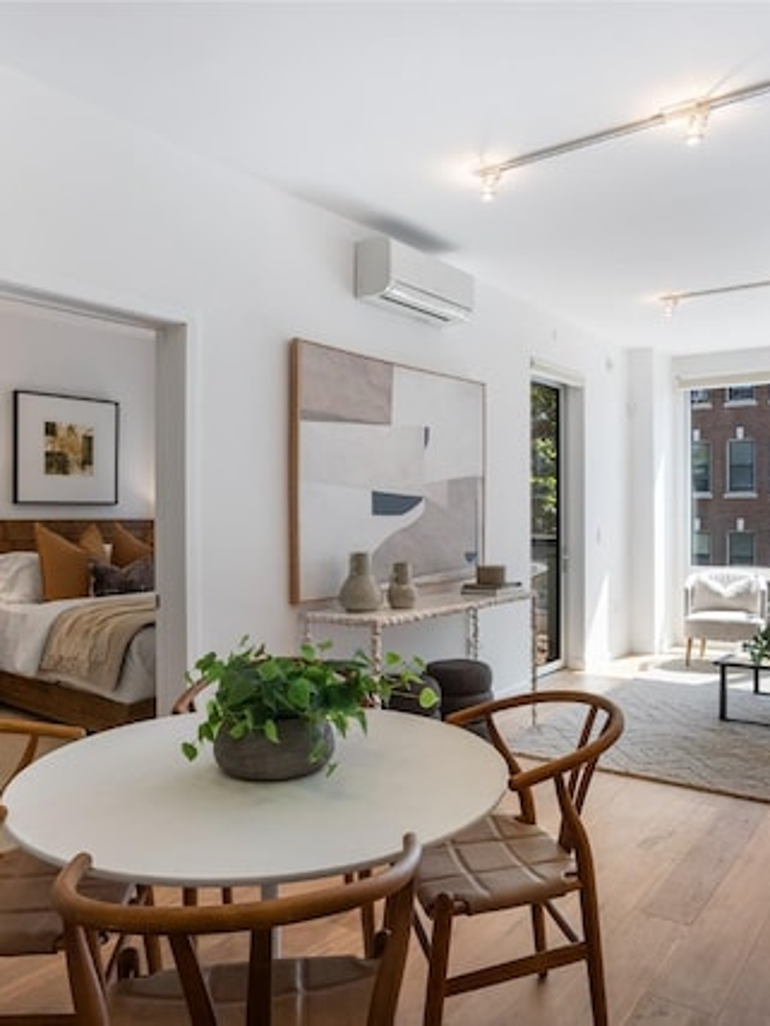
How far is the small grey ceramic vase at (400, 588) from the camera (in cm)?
375.8
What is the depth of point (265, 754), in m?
1.557
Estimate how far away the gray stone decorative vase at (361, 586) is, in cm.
355.7
